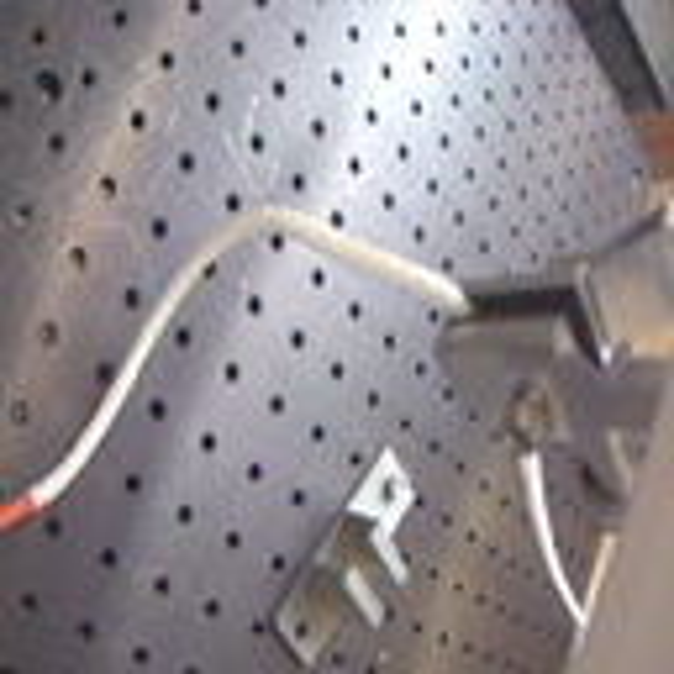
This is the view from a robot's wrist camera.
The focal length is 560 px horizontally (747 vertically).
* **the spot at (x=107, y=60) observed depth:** 20.2 cm.
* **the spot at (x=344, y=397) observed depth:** 27.3 cm.
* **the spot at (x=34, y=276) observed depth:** 18.6 cm.
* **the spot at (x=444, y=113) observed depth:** 31.6 cm.
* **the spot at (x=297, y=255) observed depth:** 25.6 cm.
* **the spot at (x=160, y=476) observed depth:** 21.7 cm.
